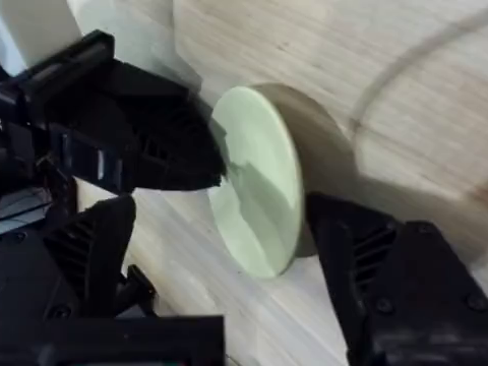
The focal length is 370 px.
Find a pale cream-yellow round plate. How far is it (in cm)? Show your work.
Position in the image: (257, 198)
Edge pixels: (252, 274), (260, 93)
Apparent size = √((260 - 252)² + (274 - 93)²) = 181 px
Real size ≈ 10.9 cm
Distance from the camera = focal length · real size / apparent size = 370 · 10.9 / 181 = 22.3 cm
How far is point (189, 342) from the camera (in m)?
0.099
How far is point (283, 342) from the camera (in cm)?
28.4
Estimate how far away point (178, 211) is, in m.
0.332
